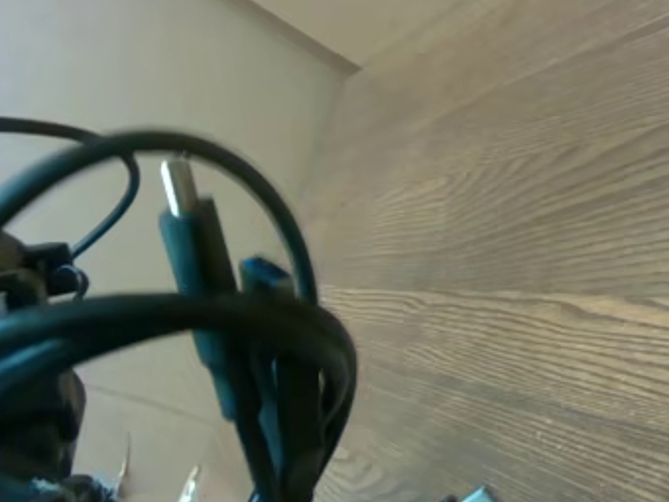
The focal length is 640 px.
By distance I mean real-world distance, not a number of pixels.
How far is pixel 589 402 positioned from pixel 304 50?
0.863m

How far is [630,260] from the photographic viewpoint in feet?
1.224

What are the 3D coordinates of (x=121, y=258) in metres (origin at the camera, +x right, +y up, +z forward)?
(-0.301, -0.013, 0.971)

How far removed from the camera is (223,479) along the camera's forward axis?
2.873 ft

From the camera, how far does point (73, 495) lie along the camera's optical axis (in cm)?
8.9

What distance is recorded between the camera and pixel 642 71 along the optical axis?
43.4cm

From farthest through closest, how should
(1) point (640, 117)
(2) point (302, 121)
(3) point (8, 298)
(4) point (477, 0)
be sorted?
(2) point (302, 121) → (4) point (477, 0) → (1) point (640, 117) → (3) point (8, 298)

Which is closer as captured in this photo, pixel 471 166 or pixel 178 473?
pixel 471 166

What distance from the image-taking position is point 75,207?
0.934 metres

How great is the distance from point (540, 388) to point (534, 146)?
215mm

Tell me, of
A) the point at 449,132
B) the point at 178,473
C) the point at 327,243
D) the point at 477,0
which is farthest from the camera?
the point at 178,473

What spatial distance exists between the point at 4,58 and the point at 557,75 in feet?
2.450

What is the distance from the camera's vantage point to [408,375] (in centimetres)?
55.7

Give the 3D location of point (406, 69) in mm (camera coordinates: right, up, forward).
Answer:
(100, 244, 869)

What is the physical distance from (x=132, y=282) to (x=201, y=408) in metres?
0.219

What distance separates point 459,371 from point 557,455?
132 mm

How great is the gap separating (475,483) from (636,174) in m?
0.235

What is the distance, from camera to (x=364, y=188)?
82.8cm

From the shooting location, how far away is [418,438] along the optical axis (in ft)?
1.653

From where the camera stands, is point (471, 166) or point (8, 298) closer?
point (8, 298)

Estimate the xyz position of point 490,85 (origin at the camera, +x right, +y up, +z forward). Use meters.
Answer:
(0.158, 0.166, 0.632)

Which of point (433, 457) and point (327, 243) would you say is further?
point (327, 243)

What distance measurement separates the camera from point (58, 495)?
8.7 centimetres
